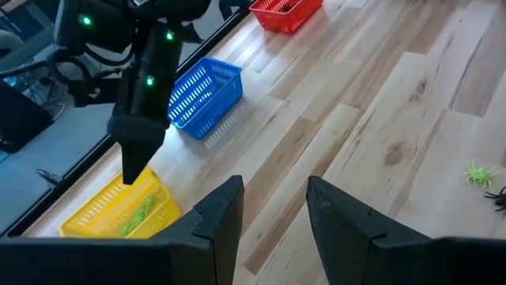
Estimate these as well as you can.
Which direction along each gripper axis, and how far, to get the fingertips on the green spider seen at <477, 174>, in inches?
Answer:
In the tool frame, the offset from the fingertips to the green spider seen at <477, 174> is 9.5 inches to the right, 2.9 inches down and 6.4 inches forward.
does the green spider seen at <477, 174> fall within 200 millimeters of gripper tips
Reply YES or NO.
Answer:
NO
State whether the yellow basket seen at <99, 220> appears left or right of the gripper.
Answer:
The answer is left.
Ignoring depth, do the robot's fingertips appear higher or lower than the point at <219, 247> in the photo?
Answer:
In the photo, the robot's fingertips appear higher than the point at <219, 247>.
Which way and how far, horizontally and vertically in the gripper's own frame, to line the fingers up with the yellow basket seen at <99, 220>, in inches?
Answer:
You'd move 10.0 inches to the left and 7.5 inches down.
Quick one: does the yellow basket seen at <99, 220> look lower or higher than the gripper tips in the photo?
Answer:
In the photo, the yellow basket seen at <99, 220> appears lower than the gripper tips.
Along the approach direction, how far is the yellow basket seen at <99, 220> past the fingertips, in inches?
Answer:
Approximately 9.2 inches.
